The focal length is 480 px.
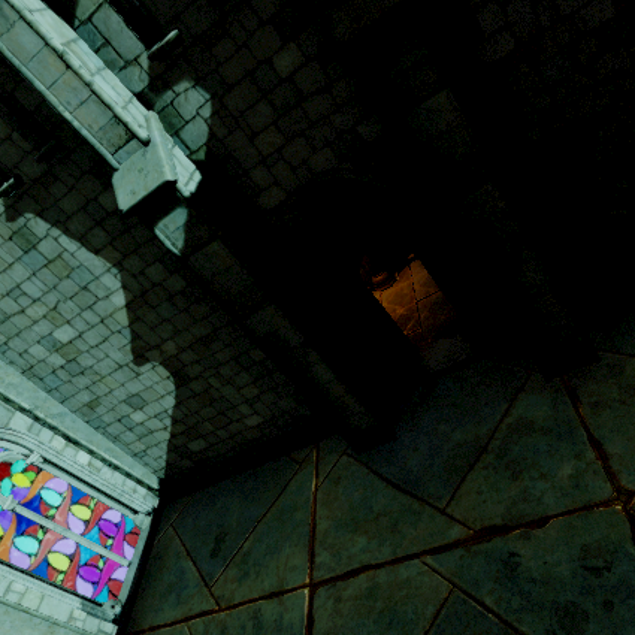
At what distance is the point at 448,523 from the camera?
250 inches

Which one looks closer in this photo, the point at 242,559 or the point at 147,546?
the point at 242,559

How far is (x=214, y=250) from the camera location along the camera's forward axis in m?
6.13

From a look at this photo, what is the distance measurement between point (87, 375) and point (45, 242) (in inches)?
105

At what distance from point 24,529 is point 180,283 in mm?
5240

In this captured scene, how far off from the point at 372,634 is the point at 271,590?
1921mm

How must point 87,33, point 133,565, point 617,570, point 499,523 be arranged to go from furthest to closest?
point 133,565
point 499,523
point 87,33
point 617,570

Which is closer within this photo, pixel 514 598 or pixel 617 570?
pixel 617 570

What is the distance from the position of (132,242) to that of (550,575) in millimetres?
6743

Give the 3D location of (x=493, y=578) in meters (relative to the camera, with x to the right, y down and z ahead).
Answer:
(2.03, 2.97, 5.61)

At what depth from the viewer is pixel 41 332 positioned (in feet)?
27.0

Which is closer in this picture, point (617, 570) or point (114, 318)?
point (617, 570)

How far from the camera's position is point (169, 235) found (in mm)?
6072

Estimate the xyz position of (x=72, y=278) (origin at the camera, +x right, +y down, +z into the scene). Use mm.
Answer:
(-3791, -635, 7509)

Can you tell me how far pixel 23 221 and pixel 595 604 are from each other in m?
8.48

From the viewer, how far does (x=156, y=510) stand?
1034 cm

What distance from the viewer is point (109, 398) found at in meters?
9.07

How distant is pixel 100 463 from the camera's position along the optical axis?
32.0 feet

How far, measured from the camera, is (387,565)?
21.4 ft

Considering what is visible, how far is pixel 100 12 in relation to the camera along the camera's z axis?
518cm

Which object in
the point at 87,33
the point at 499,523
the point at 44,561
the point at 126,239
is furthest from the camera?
the point at 44,561

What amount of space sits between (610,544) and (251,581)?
517 cm

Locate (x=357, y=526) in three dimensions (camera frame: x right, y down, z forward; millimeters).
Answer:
(601, 3031, 7190)
